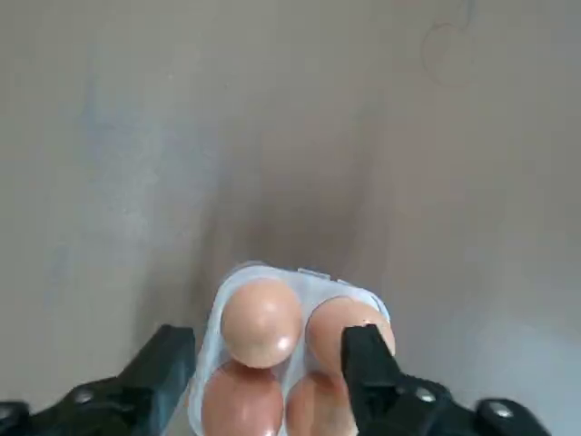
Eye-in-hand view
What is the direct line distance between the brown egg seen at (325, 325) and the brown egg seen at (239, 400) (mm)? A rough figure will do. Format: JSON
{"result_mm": 58}
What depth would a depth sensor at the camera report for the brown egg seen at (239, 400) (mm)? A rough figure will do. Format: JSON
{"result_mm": 175}
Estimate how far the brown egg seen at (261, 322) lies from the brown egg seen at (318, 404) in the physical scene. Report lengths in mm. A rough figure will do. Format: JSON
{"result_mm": 56}
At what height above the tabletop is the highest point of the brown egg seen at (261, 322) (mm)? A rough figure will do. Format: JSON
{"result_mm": 52}
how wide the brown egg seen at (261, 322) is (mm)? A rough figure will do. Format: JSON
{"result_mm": 42}
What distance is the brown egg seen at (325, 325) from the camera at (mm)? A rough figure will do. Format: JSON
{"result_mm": 191}
